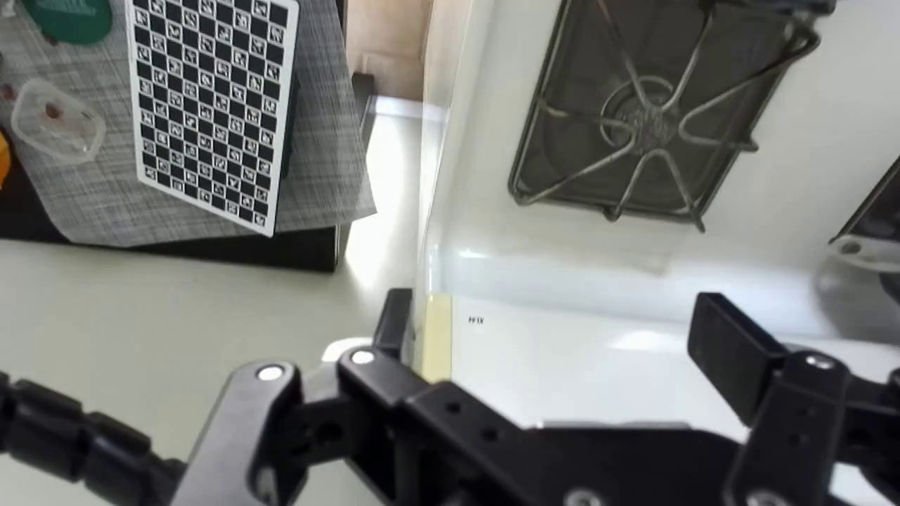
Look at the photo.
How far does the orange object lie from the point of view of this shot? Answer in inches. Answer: Roughly 26.9 inches from the viewpoint.
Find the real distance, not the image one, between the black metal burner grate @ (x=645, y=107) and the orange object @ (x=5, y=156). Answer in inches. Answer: I get 31.5 inches.
